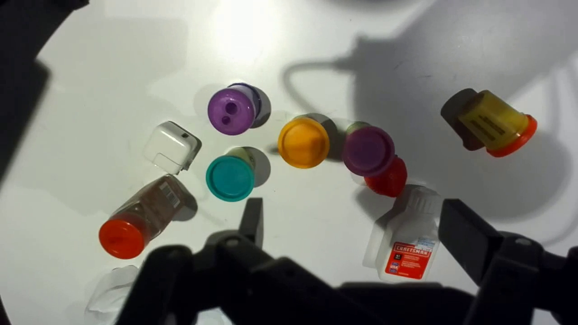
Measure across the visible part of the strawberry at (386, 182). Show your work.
Physical size ≈ 4.0 cm
Opposite edges: (374, 191), (406, 169)
Size in the image = √((406 - 374)² + (191 - 169)²) = 39 px
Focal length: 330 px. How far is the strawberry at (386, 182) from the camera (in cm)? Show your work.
Distance = focal length · physical size / size in the image = 330 · 4.0 / 39 = 33.8 cm
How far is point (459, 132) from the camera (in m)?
0.365
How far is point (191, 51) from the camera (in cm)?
35.4
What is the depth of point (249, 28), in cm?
34.2
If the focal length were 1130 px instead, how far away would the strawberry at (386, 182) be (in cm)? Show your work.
Distance = focal length · physical size / size in the image = 1130 · 4.0 / 39 = 115.9 cm
